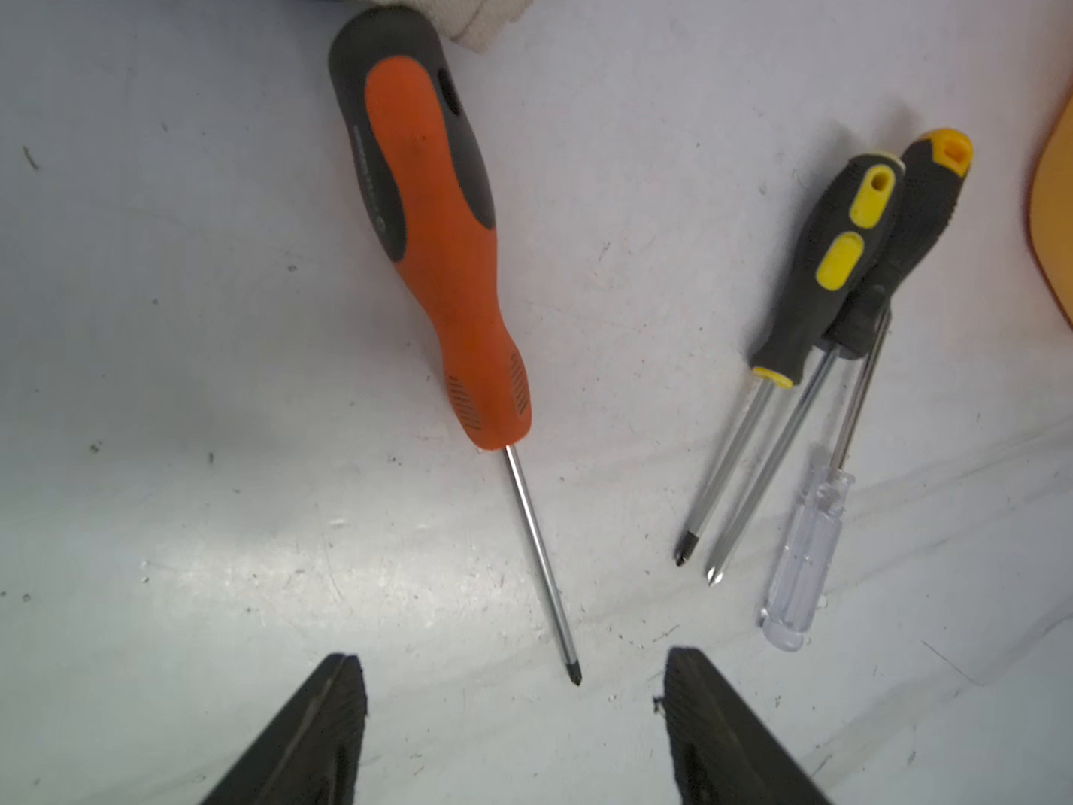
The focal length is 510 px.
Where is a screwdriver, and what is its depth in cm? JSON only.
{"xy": [412, 138], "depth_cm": 10.7}
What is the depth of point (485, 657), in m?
0.17
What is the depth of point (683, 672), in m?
0.08
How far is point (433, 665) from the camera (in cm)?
16.4
